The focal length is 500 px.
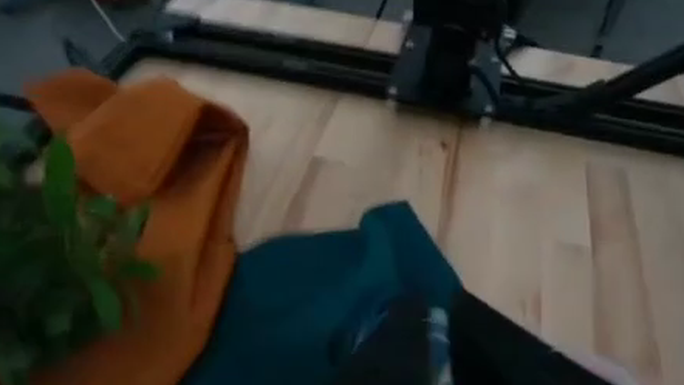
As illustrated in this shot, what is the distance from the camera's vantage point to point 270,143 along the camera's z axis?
1.754 ft

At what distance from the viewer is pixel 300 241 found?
431mm

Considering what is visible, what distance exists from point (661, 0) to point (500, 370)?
10.867 ft

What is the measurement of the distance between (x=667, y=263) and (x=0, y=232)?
49.2 centimetres

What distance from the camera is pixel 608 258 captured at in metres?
0.423

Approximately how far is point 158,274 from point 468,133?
14.00 inches

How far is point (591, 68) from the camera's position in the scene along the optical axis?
0.651m

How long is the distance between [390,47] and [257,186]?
0.296 m

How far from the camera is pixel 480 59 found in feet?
1.839

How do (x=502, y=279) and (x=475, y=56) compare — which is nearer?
(x=502, y=279)

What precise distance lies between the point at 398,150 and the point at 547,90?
0.198m

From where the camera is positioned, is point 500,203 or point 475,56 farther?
point 475,56

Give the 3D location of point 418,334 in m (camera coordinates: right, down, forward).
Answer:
(0.012, 0.023, 0.078)

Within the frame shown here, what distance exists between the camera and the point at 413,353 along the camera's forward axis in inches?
2.86

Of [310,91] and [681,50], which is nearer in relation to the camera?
[681,50]

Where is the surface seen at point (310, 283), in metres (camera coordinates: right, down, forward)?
(-0.025, 0.073, 0.402)

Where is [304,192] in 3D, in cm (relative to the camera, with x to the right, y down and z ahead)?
(-3.5, 0.1, 48.2)

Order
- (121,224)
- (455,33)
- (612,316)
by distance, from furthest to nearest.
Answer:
(455,33) → (612,316) → (121,224)

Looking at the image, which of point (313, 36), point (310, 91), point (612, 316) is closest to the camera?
point (612, 316)

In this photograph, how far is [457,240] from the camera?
439 millimetres

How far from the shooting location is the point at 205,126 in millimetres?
482

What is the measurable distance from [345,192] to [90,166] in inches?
8.31

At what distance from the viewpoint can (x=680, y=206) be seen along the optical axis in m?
0.470
